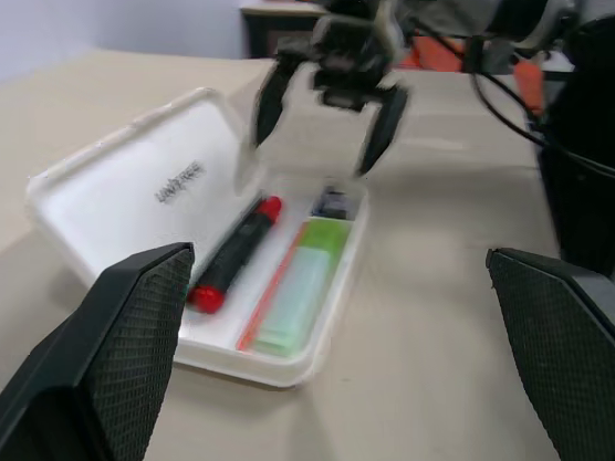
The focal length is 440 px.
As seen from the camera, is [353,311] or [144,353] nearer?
[144,353]

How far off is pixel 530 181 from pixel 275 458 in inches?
12.40

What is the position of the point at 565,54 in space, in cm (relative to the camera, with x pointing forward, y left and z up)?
(34.9, -21.0, 14.3)

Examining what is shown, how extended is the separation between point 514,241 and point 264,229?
0.586 ft

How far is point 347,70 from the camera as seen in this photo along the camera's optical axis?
288mm

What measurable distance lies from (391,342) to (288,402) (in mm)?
66

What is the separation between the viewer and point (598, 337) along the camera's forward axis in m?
0.064

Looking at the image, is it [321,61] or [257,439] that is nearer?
[257,439]

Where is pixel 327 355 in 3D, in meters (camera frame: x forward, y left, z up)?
(0.236, -0.011, -0.068)

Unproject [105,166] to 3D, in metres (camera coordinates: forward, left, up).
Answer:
(0.234, 0.108, 0.034)

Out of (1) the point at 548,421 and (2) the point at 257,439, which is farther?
(2) the point at 257,439

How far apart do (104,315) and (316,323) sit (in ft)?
0.561

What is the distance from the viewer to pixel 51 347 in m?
0.061

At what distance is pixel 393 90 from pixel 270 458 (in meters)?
0.230

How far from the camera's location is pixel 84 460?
6.1cm

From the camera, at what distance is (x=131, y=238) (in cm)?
23.9

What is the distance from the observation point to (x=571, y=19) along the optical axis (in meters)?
0.323

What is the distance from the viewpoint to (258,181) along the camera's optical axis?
33.7 cm

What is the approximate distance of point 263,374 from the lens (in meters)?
0.211

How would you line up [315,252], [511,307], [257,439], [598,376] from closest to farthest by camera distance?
[598,376] → [511,307] → [257,439] → [315,252]

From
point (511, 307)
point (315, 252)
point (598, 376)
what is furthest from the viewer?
point (315, 252)

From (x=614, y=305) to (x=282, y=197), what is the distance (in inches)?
11.83

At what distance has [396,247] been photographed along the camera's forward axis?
0.309 metres
